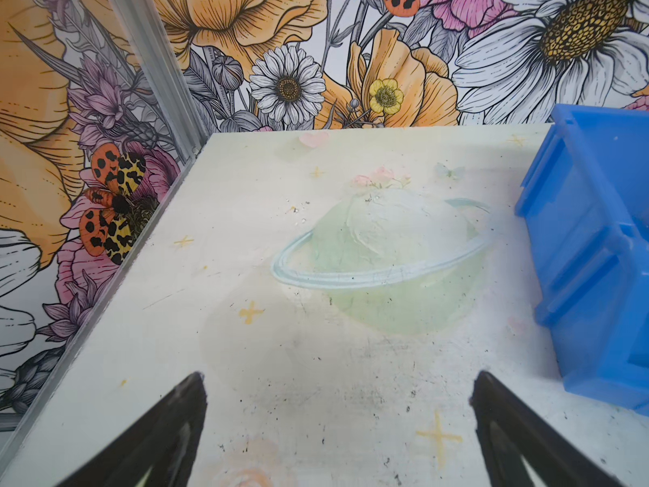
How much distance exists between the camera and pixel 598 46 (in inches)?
14.98

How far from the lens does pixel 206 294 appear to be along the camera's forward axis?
0.296m

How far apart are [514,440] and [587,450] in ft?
0.618

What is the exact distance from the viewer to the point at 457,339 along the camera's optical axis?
0.786 feet

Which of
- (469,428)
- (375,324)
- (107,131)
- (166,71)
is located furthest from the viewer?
(166,71)

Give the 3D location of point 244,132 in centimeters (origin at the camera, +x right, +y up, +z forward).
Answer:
(-14.3, 19.1, 50.4)

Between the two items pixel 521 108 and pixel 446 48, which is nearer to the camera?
pixel 446 48

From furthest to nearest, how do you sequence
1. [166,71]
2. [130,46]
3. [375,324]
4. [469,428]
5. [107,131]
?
[166,71]
[130,46]
[107,131]
[375,324]
[469,428]

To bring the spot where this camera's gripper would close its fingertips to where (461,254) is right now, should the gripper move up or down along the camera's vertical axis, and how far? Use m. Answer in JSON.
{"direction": "up", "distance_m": 0.037}

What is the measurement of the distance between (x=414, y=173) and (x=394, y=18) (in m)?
0.214

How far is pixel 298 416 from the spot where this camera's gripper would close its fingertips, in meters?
0.146

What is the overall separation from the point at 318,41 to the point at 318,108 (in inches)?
3.87

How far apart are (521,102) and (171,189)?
623 mm

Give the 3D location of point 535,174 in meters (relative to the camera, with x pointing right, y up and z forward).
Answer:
(0.226, 0.069, 0.278)

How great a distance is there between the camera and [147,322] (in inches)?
11.11

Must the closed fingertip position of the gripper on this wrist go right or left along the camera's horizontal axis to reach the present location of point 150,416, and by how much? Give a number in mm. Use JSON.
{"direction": "left", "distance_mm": 51}

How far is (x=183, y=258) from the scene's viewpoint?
329 mm

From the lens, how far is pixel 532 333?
0.235 m

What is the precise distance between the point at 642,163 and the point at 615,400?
9.40 inches

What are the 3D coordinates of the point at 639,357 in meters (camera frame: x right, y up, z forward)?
(0.259, -0.087, 0.212)

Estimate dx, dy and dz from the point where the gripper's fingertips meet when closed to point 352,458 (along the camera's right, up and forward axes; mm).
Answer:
(16, -94, 102)

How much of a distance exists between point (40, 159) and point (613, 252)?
493 millimetres

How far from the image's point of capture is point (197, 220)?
0.367 meters

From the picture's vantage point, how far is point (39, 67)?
0.290m

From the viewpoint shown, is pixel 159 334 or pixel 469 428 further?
pixel 159 334

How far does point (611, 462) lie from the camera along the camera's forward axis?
0.179 metres
